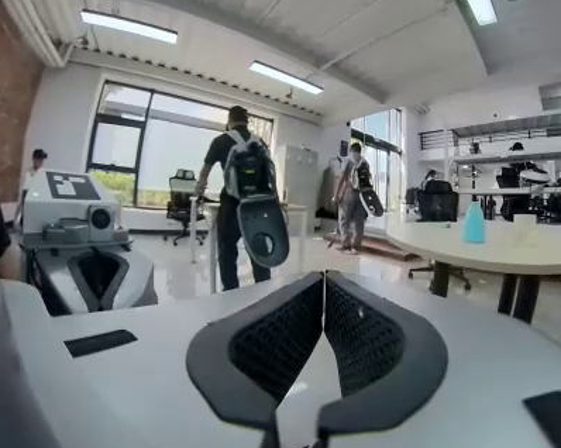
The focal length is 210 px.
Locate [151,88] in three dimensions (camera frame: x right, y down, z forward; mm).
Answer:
(-2651, -2442, 3373)

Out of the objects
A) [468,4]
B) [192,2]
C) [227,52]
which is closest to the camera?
[468,4]

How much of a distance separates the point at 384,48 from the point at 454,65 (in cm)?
120.2

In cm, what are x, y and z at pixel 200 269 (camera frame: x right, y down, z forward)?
(-91.8, 54.4, 250.7)

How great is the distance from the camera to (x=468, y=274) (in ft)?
6.656

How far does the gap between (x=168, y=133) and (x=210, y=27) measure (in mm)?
2457

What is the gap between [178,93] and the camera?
363.1 centimetres

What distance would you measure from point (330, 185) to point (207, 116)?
3.352 meters

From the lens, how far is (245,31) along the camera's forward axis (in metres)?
1.897

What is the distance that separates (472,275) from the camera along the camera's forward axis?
1958mm

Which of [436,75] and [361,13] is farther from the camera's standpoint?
[436,75]

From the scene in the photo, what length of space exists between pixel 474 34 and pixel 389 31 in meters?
1.122

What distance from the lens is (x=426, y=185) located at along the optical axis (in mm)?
2229

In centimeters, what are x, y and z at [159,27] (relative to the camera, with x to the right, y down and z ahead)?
(-156.3, -213.6, 170.5)

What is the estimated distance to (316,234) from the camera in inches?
188.72

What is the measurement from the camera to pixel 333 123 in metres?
4.638

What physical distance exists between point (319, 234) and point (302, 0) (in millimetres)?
4278

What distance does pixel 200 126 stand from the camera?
405.1 centimetres

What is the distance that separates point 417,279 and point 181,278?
2.542 meters

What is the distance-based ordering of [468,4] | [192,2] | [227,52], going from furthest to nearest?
[227,52], [192,2], [468,4]

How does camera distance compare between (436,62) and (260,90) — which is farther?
(260,90)

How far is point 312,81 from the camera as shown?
3249 mm
